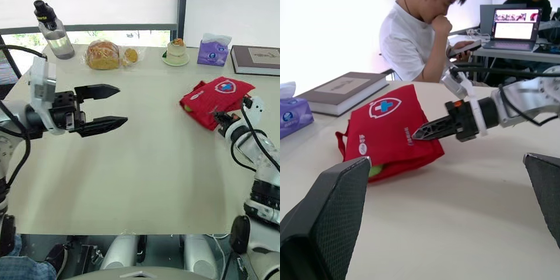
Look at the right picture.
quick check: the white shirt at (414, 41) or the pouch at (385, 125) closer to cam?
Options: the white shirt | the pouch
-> the pouch
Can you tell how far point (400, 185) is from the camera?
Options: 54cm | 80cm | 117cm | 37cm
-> 37cm
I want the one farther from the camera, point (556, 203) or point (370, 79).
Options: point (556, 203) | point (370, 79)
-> point (370, 79)
